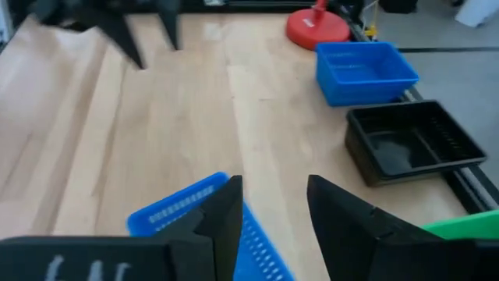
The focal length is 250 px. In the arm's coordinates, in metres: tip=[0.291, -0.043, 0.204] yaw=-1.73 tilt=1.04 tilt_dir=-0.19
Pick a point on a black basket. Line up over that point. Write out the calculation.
Black basket: at (408, 143)
Spot straight below the gripper: below the picture
Error right in the picture ≈ 0.251 m
Error up in the picture ≈ 0.197 m
Picture right, in the arm's axes = (cos(yaw), sin(yaw)) = (cos(-1.73), sin(-1.73)) = (-0.159, -0.987)
Picture up, in the arm's axes = (-sin(yaw), cos(yaw)) = (0.987, -0.159)
Move = error right * picture right + error up * picture up = 0.251 * (-0.159, -0.987) + 0.197 * (0.987, -0.159) = (0.155, -0.279) m
Target = tip + move = (0.291, -0.043) + (0.155, -0.279) = (0.446, -0.322) m
Distance to move = sqrt(0.155^2 + (-0.279)^2) = 0.319 m
Lined up already (within 0.02 m)? 0.319 >= 0.02, so no
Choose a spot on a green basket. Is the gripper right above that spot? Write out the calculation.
Green basket: at (477, 225)
Spot straight below the gripper: below the picture
Error right in the picture ≈ 0.252 m
Error up in the picture ≈ 0.050 m
Picture right, in the arm's axes = (cos(yaw), sin(yaw)) = (cos(-1.73), sin(-1.73)) = (-0.159, -0.987)
Picture up, in the arm's axes = (-sin(yaw), cos(yaw)) = (0.987, -0.159)
Move = error right * picture right + error up * picture up = 0.252 * (-0.159, -0.987) + 0.050 * (0.987, -0.159) = (0.009, -0.257) m
Target = tip + move = (0.291, -0.043) + (0.009, -0.257) = (0.300, -0.300) m
Distance to move = sqrt(0.009^2 + (-0.257)^2) = 0.257 m
Lined up (within 0.02 m)? 0.257 >= 0.02, so no
